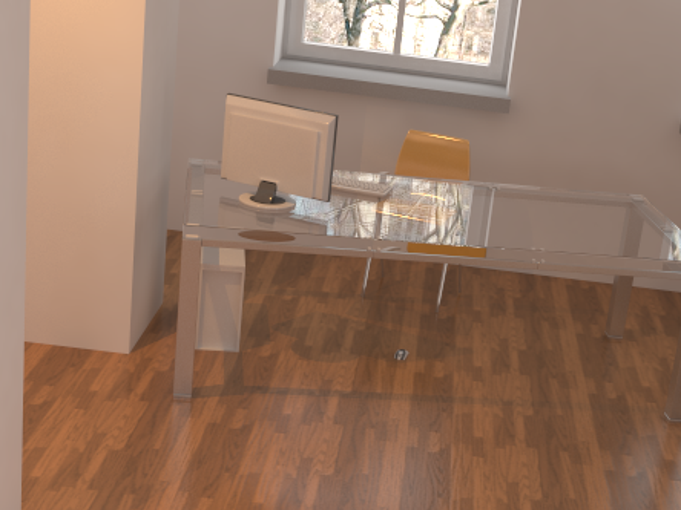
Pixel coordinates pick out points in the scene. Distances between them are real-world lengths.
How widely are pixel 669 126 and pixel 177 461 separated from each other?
370 centimetres

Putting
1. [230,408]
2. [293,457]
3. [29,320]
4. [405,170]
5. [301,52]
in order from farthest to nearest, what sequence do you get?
1. [301,52]
2. [405,170]
3. [29,320]
4. [230,408]
5. [293,457]

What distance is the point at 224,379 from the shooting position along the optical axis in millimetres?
5912

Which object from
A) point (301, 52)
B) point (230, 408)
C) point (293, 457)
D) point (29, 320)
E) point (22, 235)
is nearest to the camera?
point (22, 235)

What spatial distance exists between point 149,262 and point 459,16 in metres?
3.99

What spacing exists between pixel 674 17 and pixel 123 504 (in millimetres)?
4200

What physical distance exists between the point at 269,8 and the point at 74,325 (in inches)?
91.4

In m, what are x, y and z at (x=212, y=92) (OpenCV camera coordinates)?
(-0.70, -0.90, 7.67)

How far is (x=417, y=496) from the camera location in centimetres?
502

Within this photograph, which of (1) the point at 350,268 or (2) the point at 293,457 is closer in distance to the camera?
(2) the point at 293,457

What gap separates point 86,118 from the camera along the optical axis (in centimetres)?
579

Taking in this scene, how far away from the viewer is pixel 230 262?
241 inches

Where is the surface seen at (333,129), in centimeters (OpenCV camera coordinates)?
(-3, -52, 573)

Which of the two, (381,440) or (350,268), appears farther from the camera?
(350,268)

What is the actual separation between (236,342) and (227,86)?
1963 mm

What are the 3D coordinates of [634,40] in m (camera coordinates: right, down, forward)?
(1.60, -1.17, 7.36)

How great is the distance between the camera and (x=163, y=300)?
6777mm

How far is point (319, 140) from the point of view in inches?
226

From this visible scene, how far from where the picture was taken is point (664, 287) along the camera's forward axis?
7.75 metres

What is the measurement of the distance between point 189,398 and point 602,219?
204 cm

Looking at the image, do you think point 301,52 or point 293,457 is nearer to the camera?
point 293,457

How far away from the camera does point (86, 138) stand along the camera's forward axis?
19.1ft

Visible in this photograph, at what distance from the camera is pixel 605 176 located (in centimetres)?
760
